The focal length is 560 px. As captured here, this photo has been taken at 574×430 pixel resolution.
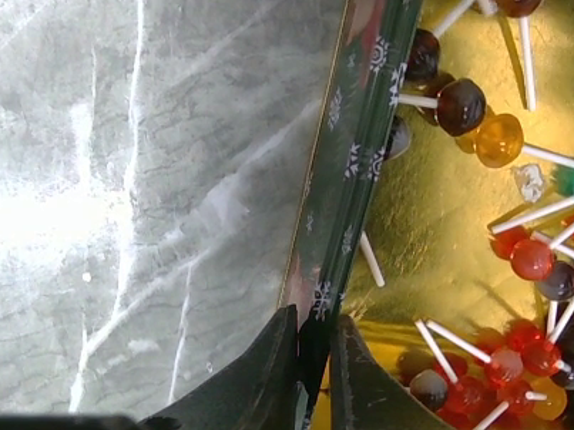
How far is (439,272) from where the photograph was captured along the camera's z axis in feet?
0.60

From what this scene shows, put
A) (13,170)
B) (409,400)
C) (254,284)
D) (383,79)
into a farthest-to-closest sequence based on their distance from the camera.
1. (254,284)
2. (13,170)
3. (383,79)
4. (409,400)

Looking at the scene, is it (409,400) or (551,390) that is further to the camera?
(551,390)

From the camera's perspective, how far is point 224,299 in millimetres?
182

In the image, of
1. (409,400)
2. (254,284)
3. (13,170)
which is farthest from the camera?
(254,284)

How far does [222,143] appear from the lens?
0.16 meters

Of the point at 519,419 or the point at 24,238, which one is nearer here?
the point at 24,238

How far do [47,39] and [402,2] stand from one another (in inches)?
3.54

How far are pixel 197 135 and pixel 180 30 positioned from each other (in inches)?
1.09

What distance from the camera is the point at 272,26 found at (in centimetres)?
15.4

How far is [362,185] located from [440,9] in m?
0.07

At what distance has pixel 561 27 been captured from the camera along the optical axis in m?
0.16

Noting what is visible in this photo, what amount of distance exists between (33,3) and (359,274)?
11.5 centimetres

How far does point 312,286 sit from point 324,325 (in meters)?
0.01

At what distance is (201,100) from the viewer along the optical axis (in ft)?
0.52

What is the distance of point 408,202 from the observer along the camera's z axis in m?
0.17

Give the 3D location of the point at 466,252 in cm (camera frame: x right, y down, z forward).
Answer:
(6.0, 1.3, 18.0)

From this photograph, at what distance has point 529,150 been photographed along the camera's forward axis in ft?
0.55

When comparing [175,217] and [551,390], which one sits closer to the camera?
[175,217]

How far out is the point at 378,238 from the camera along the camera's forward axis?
6.87 inches

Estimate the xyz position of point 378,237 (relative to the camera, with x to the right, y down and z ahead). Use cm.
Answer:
(2.9, 0.7, 17.4)

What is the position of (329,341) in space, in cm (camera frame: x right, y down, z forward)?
(1.0, 2.8, 12.3)
